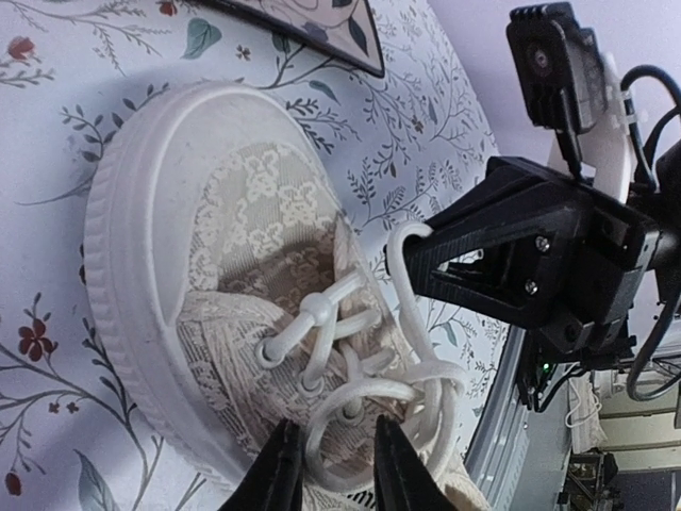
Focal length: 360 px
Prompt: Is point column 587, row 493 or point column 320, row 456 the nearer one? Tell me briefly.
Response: Point column 320, row 456 sits closer.

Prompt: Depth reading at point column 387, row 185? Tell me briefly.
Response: 9.8 inches or so.

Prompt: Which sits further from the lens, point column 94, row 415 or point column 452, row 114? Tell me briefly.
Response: Point column 452, row 114 is further.

